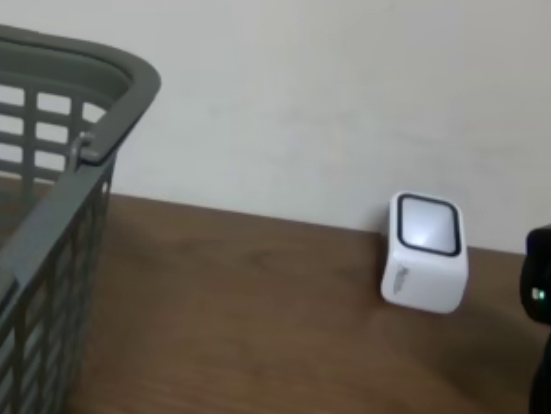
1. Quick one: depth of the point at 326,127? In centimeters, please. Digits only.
72.5
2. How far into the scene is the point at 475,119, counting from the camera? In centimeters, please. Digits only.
71.8
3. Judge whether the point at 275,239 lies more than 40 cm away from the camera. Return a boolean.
true
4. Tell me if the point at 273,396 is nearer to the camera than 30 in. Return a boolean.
true
